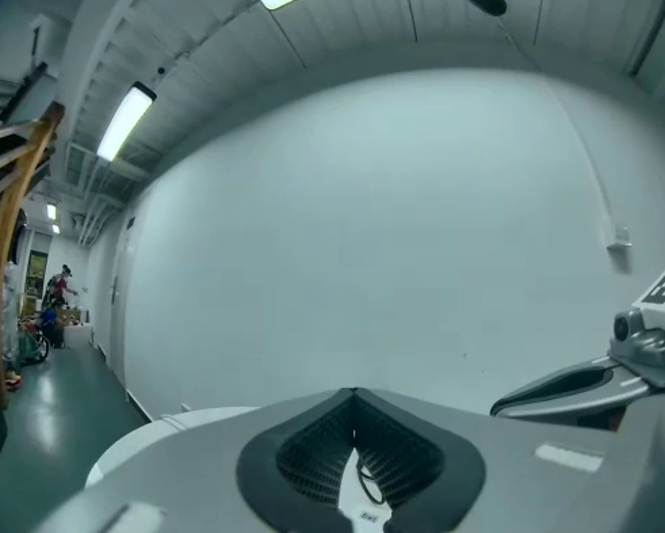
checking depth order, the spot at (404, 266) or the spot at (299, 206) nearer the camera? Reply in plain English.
The spot at (404, 266) is the nearer one.
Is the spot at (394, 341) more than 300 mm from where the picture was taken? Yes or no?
Yes
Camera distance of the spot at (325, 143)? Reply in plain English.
808 mm.
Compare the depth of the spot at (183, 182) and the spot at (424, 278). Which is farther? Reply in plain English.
It would be the spot at (183, 182).
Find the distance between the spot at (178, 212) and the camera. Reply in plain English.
I'd estimate 1268 mm.
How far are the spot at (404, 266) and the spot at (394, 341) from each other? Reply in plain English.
Around 214 mm.
